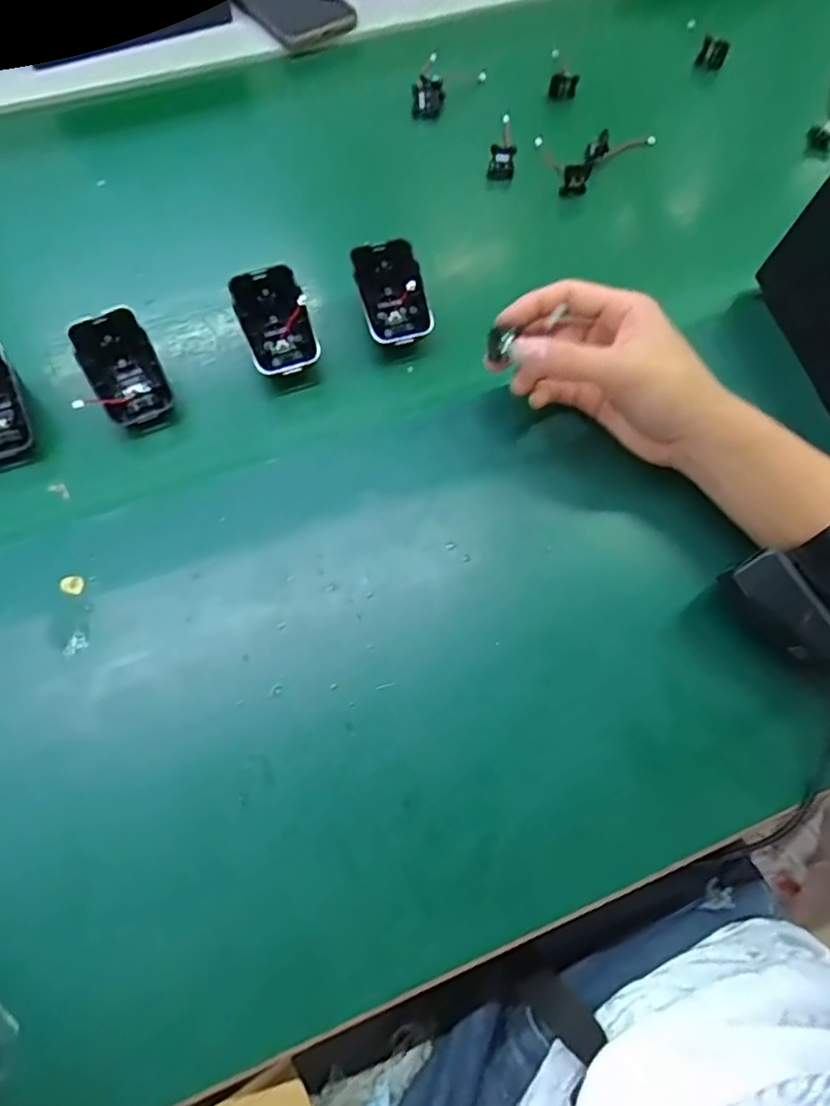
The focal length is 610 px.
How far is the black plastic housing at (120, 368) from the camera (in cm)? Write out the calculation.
Edges: (96, 316), (151, 427)
Real size ≈ 7.9 cm
Apparent size = √((151 - 96)² + (427 - 316)²) = 124 px
Distance = focal length × real size / apparent size = 610 × 7.9 / 124 = 38.9 cm
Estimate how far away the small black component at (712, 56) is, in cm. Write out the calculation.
Edges: (719, 38), (705, 71)
Real size ≈ 3.4 cm
Apparent size = √((719 - 705)² + (71 - 38)²) = 36 px
Distance = focal length × real size / apparent size = 610 × 3.4 / 36 = 57.6 cm
